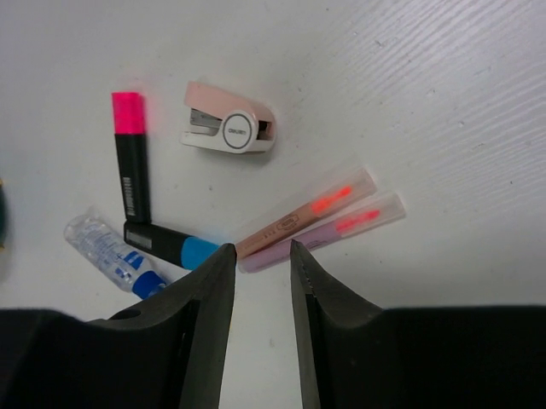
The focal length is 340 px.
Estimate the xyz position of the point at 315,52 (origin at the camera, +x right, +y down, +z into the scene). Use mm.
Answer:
(24, -91, 198)

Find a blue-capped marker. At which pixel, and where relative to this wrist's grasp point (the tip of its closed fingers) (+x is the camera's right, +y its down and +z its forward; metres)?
[166, 243], offset (-0.079, 0.009, 0.113)

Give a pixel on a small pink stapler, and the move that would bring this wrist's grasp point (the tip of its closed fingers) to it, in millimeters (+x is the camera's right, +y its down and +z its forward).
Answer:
(229, 128), offset (-22, -67, 55)

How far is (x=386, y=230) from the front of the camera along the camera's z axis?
0.638ft

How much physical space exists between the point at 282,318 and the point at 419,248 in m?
0.107

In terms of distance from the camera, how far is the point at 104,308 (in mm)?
344

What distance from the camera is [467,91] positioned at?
16.6 cm

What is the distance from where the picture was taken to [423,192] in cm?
18.2

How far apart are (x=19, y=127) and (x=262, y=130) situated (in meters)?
0.315

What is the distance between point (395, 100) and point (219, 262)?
132 millimetres

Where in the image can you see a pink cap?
(129, 113)

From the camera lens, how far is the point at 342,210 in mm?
204

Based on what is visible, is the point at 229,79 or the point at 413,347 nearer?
the point at 413,347

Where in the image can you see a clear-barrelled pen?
(294, 226)

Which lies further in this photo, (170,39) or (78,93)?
(78,93)

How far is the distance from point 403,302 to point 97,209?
0.921 feet

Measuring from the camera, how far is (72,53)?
0.304 meters

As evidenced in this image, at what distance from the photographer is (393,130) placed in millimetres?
184

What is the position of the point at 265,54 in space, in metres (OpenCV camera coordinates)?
(-0.006, -0.097, 0.214)

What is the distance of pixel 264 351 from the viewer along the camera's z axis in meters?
0.253

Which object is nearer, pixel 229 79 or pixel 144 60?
pixel 229 79
